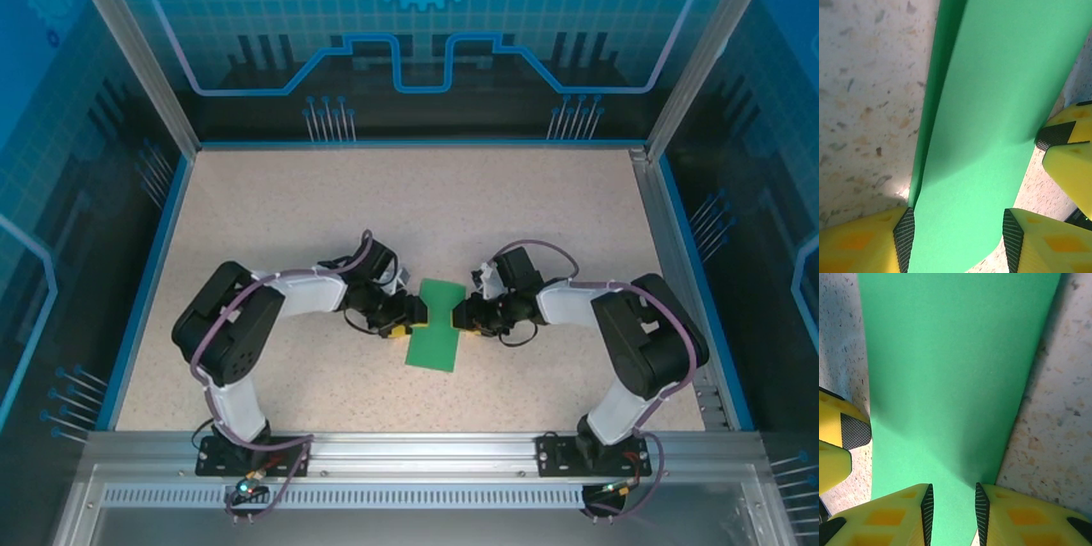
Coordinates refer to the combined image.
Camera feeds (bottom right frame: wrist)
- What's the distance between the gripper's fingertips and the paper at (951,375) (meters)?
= 0.049
